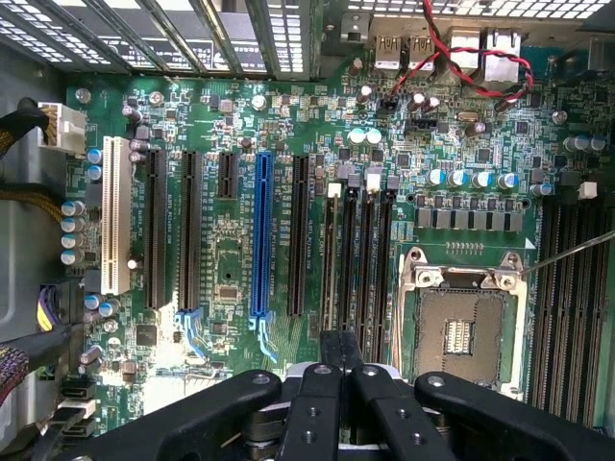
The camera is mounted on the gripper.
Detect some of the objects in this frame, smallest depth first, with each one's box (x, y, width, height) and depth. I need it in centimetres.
white power connector: [38, 103, 48, 55], 19.1 cm
green motherboard: [67, 48, 548, 385], 20.9 cm

